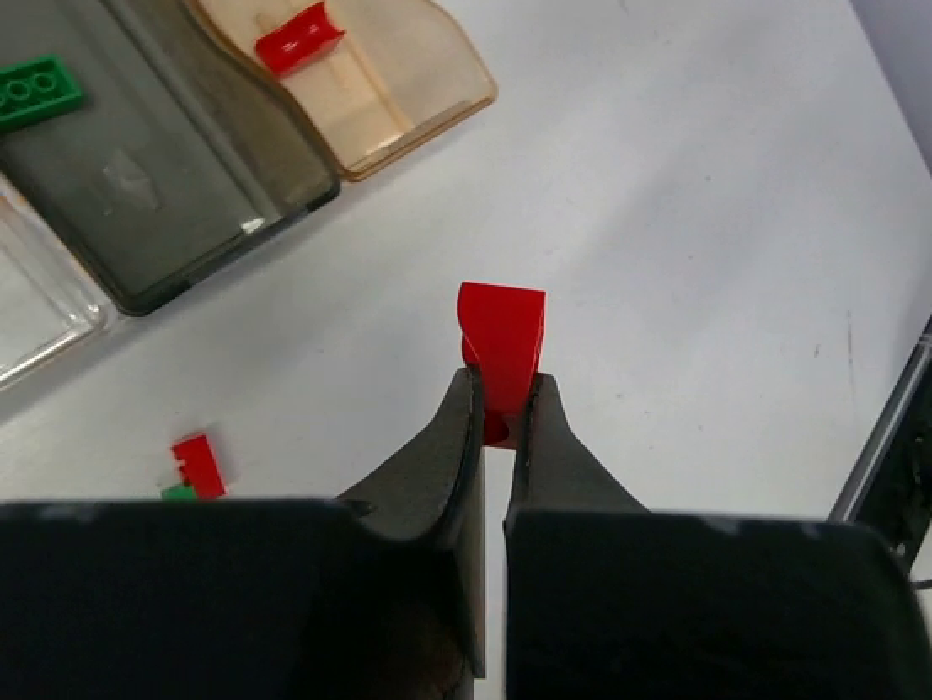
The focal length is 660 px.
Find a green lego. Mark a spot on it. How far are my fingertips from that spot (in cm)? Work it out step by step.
Where the fingertips would meet: pixel (510, 386), depth ≈ 14.9 cm
Green lego: pixel (39, 91), depth ≈ 22.5 cm
Forward = object depth - fingertip depth = 22.5 - 14.9 = 7.6 cm
Right of the fingertips ≈ -16.6 cm
Down from the fingertips ≈ -9.2 cm
Total distance = √(forward² + right² + down²) = √(7.6² + (-16.6)² + (-9.2)²) = 20.4 cm
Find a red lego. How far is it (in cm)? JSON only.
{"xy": [196, 459], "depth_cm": 23.8}
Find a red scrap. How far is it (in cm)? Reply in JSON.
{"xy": [309, 34], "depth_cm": 27.8}
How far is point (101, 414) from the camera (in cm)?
23.5
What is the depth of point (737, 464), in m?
0.422
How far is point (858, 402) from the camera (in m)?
0.510
